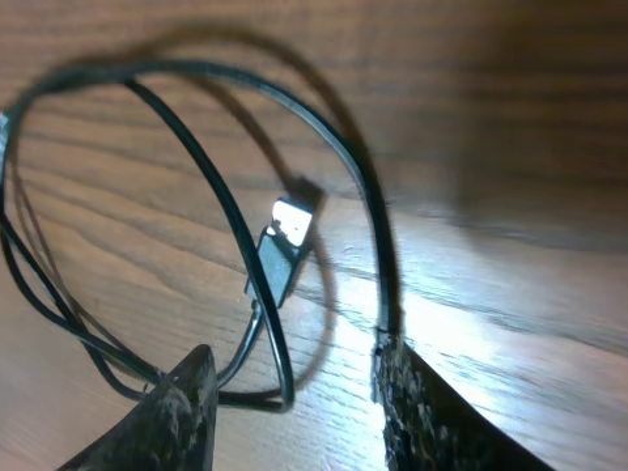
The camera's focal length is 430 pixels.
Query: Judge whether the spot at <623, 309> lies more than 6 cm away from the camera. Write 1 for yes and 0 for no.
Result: 1
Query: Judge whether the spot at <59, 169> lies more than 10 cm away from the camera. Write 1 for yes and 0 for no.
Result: 1
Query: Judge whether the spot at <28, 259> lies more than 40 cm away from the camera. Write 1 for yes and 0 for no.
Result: 0
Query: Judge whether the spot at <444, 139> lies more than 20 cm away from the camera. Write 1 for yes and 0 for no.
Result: 0
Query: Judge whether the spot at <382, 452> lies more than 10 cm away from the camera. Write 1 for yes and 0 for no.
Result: 1
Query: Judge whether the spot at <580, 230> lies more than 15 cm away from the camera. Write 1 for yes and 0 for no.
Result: 0
